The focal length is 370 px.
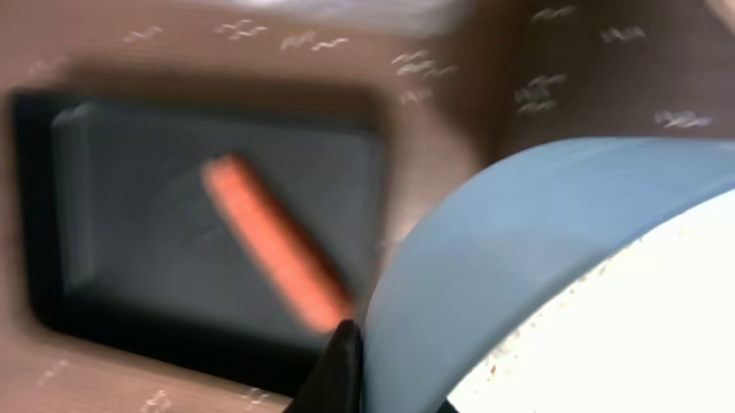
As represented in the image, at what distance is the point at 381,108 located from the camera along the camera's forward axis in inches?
9.35

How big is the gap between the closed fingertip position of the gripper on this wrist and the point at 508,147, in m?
0.167

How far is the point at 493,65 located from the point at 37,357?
1.527 feet

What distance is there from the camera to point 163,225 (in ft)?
0.935

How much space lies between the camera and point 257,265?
272 mm

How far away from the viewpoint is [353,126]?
0.243 m

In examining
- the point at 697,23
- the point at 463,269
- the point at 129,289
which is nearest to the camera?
the point at 463,269

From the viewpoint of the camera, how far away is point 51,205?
0.939 ft

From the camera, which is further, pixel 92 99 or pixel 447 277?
pixel 92 99

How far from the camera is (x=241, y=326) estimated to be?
0.935ft

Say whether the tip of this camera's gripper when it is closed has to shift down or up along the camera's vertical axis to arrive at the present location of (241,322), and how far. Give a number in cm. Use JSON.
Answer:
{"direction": "down", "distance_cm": 5.5}

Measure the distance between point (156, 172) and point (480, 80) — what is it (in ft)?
0.782

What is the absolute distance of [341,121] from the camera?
0.803ft

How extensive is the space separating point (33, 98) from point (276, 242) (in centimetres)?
20.5

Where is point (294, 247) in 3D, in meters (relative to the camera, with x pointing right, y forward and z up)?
(-0.051, 0.253, -0.027)

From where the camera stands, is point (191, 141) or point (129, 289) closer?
point (191, 141)

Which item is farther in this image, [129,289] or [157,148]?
[129,289]

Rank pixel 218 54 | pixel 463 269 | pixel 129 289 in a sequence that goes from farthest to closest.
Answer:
pixel 129 289
pixel 218 54
pixel 463 269

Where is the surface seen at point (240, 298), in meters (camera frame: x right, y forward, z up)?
(-0.098, 0.281, -0.069)

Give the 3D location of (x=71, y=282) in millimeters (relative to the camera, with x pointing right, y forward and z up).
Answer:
(-256, 316, -65)

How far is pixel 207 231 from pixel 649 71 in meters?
0.297

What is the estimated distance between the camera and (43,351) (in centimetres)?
34.5

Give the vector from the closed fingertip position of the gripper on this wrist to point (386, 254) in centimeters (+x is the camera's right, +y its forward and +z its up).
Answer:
(1.2, 15.4, 0.2)

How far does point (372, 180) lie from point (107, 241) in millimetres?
228

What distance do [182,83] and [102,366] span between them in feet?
0.857

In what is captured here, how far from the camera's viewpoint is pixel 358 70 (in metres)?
0.237

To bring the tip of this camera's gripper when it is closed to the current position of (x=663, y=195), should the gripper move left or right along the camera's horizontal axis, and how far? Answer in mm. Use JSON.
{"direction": "right", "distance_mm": 45}
